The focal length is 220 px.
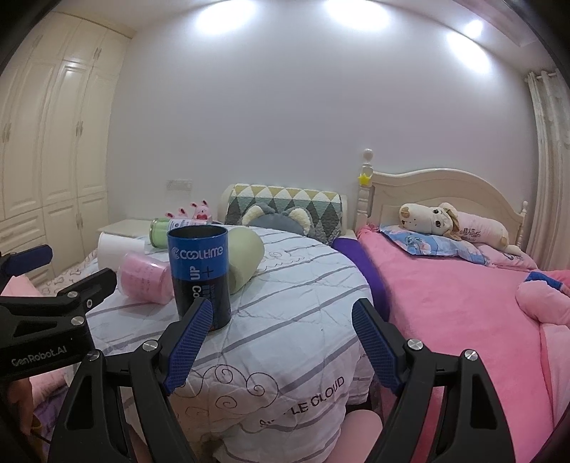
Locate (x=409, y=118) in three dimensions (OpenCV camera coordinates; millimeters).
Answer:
(848, -819, 1084)

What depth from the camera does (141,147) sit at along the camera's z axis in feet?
4.757

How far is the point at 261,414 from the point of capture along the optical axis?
163 mm

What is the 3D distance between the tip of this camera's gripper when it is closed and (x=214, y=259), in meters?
0.101

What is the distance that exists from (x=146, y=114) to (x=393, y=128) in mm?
1884

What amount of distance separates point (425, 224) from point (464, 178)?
1.858ft

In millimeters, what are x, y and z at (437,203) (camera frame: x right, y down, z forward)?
(1048, -270, 1179)

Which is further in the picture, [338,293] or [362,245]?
[362,245]

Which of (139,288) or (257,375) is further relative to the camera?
(139,288)

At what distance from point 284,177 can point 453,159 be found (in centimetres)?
122.4

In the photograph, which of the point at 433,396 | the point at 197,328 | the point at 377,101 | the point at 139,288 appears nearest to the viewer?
the point at 197,328

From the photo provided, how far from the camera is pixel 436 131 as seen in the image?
106.6cm

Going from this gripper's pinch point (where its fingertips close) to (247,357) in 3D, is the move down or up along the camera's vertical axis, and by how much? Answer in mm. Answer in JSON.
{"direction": "down", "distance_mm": 73}

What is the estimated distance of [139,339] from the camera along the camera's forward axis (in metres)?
0.187

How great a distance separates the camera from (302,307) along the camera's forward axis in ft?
0.924

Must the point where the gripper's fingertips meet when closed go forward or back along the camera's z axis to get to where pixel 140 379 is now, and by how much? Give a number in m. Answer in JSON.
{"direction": "back", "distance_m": 0.076}

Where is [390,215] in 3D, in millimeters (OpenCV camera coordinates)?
(698, -179, 1258)

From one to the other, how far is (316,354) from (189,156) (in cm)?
158.6

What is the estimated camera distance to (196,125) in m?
1.337

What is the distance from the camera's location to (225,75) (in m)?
1.185

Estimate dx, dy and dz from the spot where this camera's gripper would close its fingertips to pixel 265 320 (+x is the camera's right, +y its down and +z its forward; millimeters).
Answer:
(-18, 54, 122)

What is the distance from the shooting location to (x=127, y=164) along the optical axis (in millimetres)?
1516

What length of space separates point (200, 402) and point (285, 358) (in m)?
0.095

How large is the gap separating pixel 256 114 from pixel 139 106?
44.48 inches

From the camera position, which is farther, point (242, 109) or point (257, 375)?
point (242, 109)

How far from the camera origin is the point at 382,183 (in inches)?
47.75

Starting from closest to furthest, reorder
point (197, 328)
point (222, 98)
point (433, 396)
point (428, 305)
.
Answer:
point (197, 328), point (433, 396), point (428, 305), point (222, 98)
